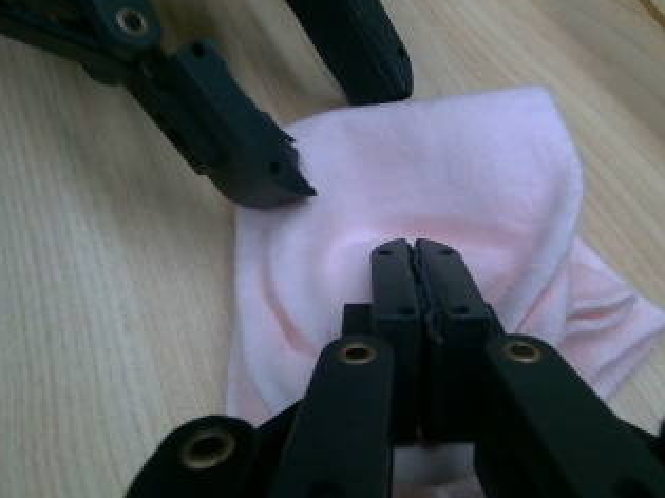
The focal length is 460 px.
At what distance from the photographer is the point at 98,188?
133 millimetres

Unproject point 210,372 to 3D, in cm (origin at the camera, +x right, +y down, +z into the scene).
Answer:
(-2.8, 2.9, 11.0)

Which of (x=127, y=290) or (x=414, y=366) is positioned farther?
(x=127, y=290)

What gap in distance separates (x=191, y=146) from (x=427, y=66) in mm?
91

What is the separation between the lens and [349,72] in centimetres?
13.4

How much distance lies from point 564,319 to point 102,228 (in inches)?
4.59

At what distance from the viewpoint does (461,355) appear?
2.46 inches

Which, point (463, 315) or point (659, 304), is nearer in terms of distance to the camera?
point (463, 315)

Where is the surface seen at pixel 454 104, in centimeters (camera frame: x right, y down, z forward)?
(2.9, -3.4, 10.5)

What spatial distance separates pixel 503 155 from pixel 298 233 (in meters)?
0.049

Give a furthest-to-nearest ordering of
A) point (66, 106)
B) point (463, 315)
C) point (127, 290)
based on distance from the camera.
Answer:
point (66, 106), point (127, 290), point (463, 315)

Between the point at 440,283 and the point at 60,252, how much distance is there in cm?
10.2

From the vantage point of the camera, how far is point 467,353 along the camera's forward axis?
62 mm

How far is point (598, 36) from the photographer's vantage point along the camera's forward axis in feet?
0.536

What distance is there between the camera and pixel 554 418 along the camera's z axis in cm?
4.7

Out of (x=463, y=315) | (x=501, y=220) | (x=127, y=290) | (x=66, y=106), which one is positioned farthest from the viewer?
(x=66, y=106)

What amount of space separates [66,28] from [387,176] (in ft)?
0.224

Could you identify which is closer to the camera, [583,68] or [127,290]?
[127,290]

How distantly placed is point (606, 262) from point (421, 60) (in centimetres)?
9.0

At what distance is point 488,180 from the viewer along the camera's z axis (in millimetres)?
98

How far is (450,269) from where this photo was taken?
76mm

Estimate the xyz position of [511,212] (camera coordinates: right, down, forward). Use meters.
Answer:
(0.039, -0.008, 0.097)

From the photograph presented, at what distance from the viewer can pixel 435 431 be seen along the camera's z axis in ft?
0.217
